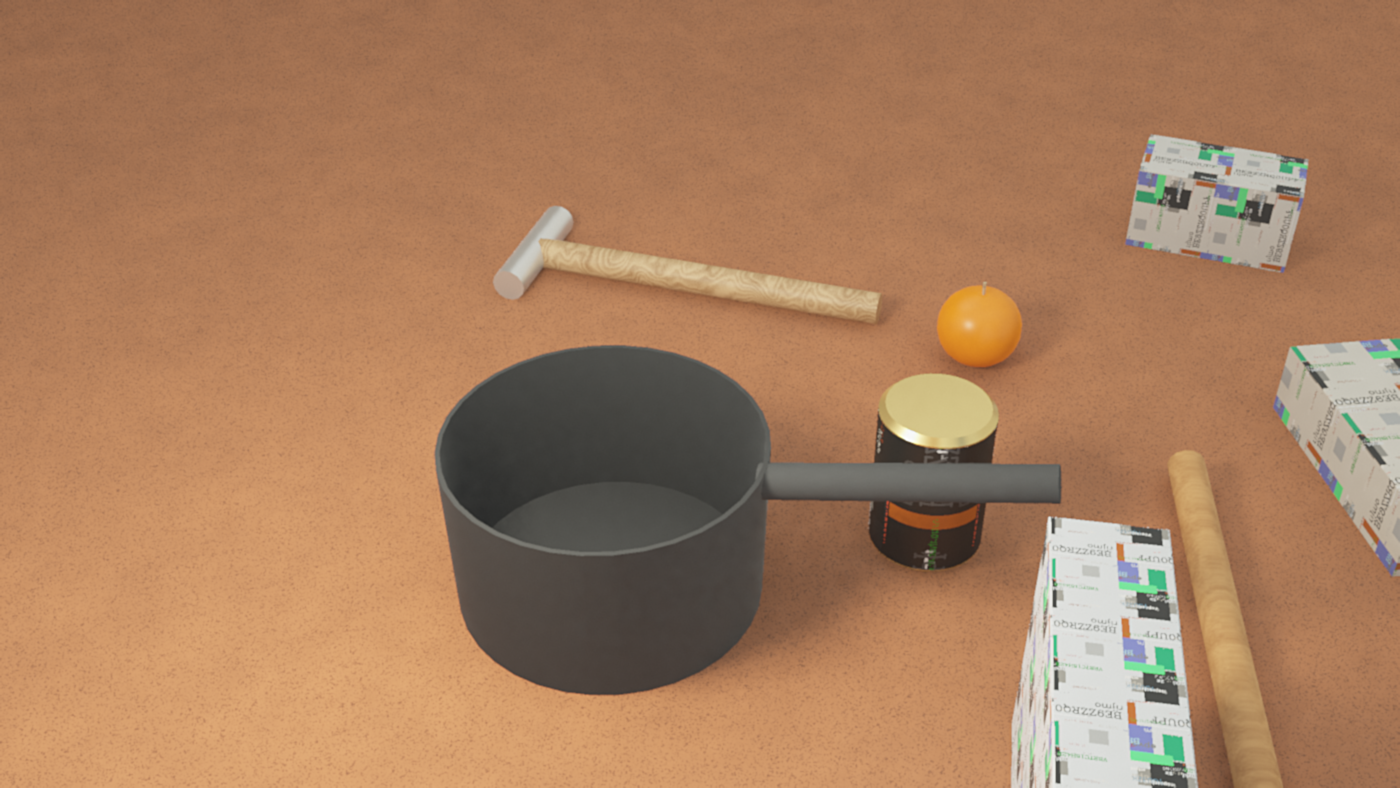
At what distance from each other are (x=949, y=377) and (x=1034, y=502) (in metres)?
0.143

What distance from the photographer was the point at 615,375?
99.2cm

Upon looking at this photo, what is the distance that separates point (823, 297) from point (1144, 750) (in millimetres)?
594

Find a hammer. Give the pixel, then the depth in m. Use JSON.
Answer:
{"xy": [672, 275], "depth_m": 1.227}

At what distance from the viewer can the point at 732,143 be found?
4.760 ft

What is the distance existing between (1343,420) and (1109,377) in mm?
181

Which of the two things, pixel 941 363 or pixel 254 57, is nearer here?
pixel 941 363

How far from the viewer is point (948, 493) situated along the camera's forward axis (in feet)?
2.780

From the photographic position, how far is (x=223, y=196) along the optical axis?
4.504ft

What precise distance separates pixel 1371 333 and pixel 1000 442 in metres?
0.341

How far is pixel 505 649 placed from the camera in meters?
0.897

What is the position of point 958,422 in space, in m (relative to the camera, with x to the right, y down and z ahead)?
(0.158, 0.017, 0.923)

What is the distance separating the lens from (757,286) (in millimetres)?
1209

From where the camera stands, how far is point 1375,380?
1.047m

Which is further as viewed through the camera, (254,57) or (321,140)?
(254,57)

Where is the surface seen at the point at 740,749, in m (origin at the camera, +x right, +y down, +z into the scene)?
(0.023, 0.202, 0.861)

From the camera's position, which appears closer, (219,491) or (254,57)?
(219,491)

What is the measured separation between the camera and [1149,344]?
118.0 cm

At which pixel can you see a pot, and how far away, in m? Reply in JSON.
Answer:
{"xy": [633, 486], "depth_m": 1.040}
